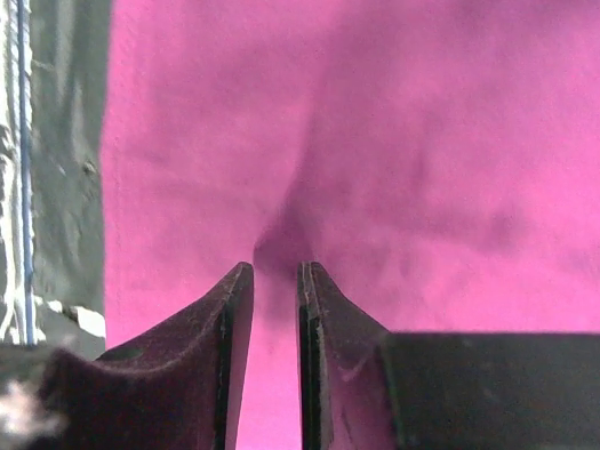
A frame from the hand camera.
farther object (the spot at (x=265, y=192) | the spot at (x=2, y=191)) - The spot at (x=2, y=191).
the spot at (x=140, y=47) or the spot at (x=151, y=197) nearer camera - The spot at (x=140, y=47).
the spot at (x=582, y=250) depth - 135mm.
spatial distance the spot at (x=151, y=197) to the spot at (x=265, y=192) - 42mm.
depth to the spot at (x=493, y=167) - 130mm.
